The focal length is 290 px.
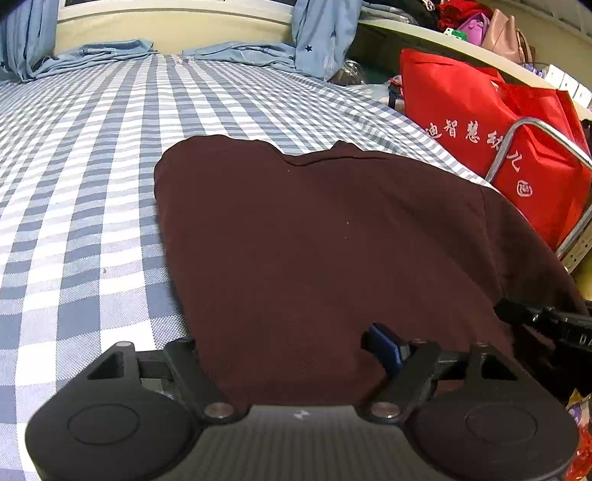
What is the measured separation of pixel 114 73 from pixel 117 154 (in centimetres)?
61.1

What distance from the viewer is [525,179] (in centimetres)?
45.7

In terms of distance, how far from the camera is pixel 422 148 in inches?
23.72

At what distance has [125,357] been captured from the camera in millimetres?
80

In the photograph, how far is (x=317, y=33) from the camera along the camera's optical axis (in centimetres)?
99.3

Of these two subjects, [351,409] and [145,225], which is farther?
[145,225]

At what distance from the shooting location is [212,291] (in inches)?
4.87

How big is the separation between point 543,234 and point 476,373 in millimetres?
633

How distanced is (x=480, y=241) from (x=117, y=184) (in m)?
0.329

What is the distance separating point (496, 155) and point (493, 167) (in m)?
0.032

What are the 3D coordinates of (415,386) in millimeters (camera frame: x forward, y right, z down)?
(66, 33, 40)

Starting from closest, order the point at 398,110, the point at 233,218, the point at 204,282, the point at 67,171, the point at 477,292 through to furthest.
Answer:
1. the point at 204,282
2. the point at 233,218
3. the point at 477,292
4. the point at 67,171
5. the point at 398,110

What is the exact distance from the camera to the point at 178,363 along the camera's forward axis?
80 millimetres

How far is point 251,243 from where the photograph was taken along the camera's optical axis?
0.467 ft

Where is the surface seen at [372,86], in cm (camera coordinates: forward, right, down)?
(94.6, 28.7, -59.5)

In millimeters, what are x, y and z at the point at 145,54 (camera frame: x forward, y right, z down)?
(842, -609, -765)

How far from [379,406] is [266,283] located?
8.2 centimetres

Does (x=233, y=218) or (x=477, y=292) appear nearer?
(x=233, y=218)

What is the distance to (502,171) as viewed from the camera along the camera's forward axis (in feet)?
1.678

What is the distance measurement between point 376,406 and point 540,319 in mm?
197

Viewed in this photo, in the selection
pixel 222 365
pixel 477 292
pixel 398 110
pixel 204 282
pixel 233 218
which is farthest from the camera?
pixel 398 110

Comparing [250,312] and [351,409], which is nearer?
[351,409]

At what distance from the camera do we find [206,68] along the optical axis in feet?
2.500
